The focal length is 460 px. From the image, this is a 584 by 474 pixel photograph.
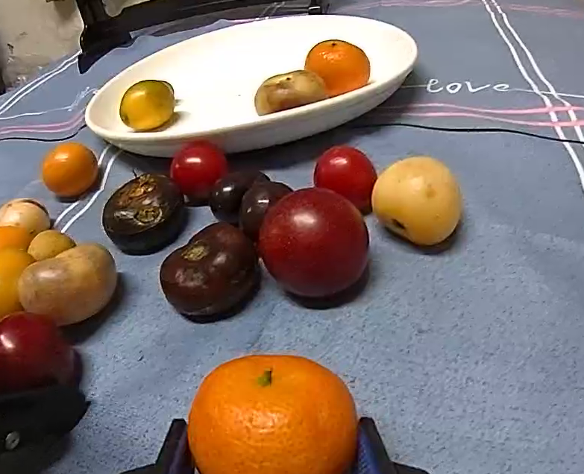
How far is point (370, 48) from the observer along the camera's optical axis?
364 millimetres

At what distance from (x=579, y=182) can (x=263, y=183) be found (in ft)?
0.544

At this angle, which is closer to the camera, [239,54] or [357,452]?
[357,452]

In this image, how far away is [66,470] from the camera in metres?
0.129

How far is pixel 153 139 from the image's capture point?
25.0 centimetres

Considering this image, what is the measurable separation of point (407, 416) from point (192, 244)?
0.110 metres

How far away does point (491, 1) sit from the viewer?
0.496 meters

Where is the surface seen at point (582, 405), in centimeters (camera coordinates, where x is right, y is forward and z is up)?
(9.6, 12.1, -5.0)

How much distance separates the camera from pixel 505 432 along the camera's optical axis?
0.395ft

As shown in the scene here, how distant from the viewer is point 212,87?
0.376 m

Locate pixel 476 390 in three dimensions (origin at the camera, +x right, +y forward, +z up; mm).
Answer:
(61, 135, -48)

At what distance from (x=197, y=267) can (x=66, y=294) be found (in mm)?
54

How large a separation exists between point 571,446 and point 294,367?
0.300ft

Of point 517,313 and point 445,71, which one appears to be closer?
point 517,313

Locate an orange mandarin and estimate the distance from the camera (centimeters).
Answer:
(273,433), 9.2 centimeters

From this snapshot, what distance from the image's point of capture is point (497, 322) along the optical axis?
155 mm

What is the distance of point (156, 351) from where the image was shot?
17.0 centimetres

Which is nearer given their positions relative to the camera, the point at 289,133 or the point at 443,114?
the point at 289,133
